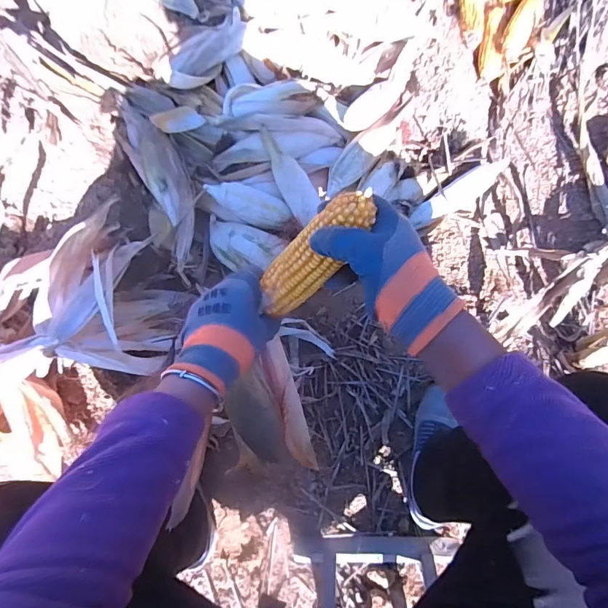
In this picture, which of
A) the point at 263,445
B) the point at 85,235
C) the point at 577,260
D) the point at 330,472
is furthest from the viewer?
the point at 330,472

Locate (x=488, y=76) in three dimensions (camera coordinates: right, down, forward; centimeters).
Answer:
(38.0, -46.8, 84.9)

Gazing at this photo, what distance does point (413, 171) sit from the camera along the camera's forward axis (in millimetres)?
798

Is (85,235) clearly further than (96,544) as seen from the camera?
Yes

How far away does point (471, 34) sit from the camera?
33.55 inches

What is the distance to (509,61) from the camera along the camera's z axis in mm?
837

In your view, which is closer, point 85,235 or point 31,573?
point 31,573

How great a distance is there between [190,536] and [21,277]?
0.45 m

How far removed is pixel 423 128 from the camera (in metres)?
0.84

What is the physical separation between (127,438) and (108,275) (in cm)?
40.5

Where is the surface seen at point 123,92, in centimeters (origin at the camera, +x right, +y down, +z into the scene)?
(-33.0, -39.1, 81.0)

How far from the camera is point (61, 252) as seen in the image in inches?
25.71

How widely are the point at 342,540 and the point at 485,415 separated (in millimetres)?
496

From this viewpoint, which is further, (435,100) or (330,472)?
(435,100)

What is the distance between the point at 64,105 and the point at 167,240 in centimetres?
32.9

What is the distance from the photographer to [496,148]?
0.81 metres

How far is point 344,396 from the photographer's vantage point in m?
0.77

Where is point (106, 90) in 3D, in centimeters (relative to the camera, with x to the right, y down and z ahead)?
(-35.6, -38.7, 79.9)

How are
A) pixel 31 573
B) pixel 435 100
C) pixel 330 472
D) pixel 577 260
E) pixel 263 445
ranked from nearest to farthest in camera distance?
1. pixel 31 573
2. pixel 263 445
3. pixel 577 260
4. pixel 330 472
5. pixel 435 100

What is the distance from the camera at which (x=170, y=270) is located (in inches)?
30.81

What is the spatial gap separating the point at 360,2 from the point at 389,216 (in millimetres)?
768

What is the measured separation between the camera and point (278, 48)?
0.88 m

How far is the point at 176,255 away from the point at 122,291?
0.10 meters
